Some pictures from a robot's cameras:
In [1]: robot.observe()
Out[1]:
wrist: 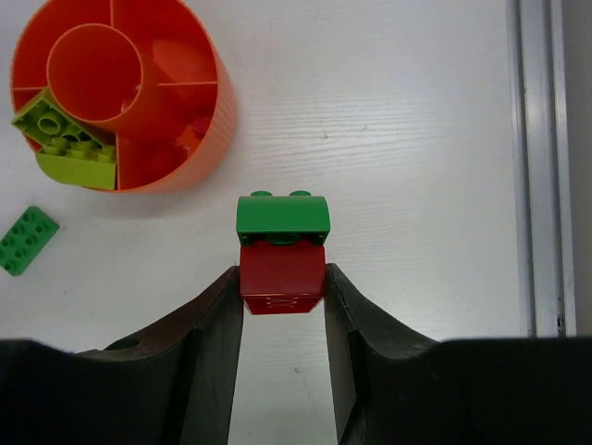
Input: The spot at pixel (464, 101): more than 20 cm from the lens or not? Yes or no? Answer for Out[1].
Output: Yes
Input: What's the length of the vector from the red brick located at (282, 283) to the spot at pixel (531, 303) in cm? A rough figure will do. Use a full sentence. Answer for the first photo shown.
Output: The vector from the red brick located at (282, 283) to the spot at pixel (531, 303) has a length of 34 cm.
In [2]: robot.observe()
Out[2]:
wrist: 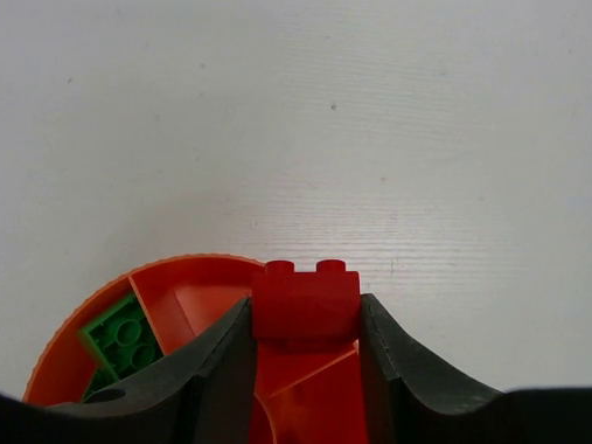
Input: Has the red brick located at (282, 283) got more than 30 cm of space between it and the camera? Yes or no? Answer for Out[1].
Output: No
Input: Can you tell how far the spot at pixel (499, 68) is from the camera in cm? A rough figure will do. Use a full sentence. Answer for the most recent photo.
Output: From the lens, the spot at pixel (499, 68) is about 33 cm away.
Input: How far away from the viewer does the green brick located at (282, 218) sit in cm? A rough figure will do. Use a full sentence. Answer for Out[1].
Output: The green brick located at (282, 218) is at a depth of 13 cm.
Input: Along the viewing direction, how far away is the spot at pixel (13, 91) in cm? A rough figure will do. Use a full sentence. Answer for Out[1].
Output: The distance between the lens and the spot at pixel (13, 91) is 25 cm.
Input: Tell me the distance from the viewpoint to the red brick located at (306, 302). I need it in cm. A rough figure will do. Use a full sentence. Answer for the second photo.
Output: The red brick located at (306, 302) lies at roughly 13 cm from the camera.
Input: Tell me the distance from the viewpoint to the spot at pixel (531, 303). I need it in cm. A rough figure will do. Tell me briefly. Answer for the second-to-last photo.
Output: The depth of the spot at pixel (531, 303) is 37 cm.
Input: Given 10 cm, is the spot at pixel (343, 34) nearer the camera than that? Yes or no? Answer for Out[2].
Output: No
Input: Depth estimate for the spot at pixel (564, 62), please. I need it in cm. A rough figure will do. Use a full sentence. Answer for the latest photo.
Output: The spot at pixel (564, 62) is at a depth of 33 cm.
